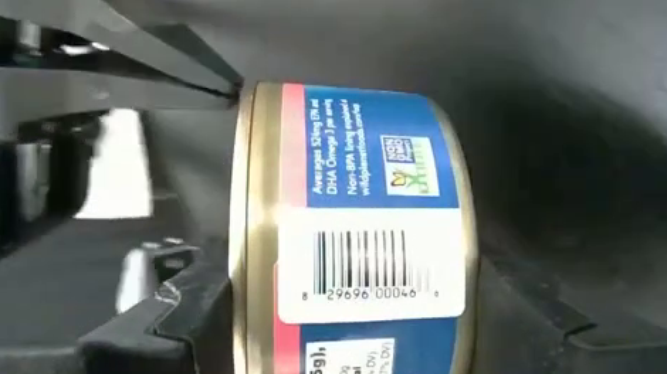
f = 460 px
Quick one: point column 355, row 204 or point column 633, row 13, which is farther out from the camera?
point column 633, row 13
How far back from the lens is point column 393, row 80? [millimetres] Number only.
202
what is distance between point column 317, row 136 and the blue-labelled tin @ column 349, row 258
[millimetres] Number only.
25
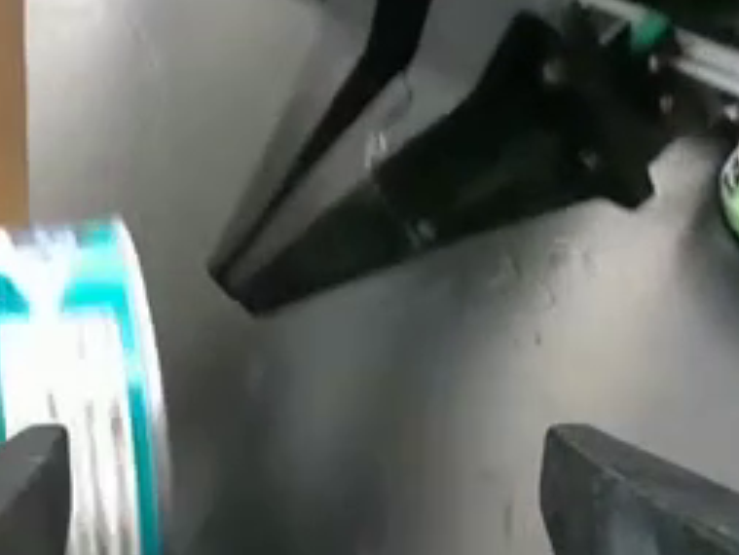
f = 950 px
Quick one: point column 296, row 389 or the teal-labelled can @ column 100, row 392, which is farther out from the camera?
point column 296, row 389
How far back from the lens is point column 214, row 541? [millimetres] Number only.
232
what is distance between the teal-labelled can @ column 100, row 392 and point column 296, row 389
[millimetres] Number only.
102
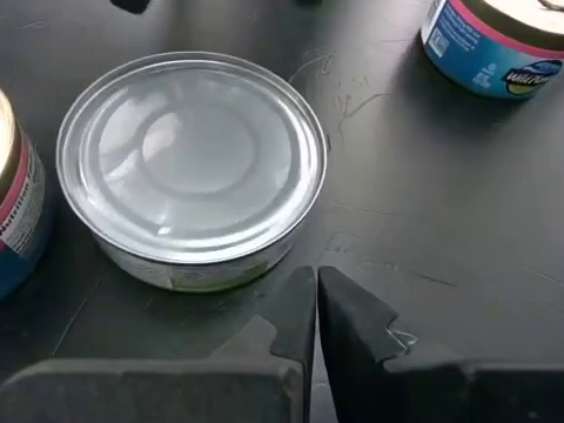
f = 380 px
Quick one: point column 89, row 58 or the short can @ column 192, row 165, which is farther out from the camera?
point column 89, row 58
How far back from the lens is point column 284, row 150? [millimetres] Number only.
124
what is distance between point column 174, row 119 and the short can @ column 192, row 165
[millimetres] Number only.
17
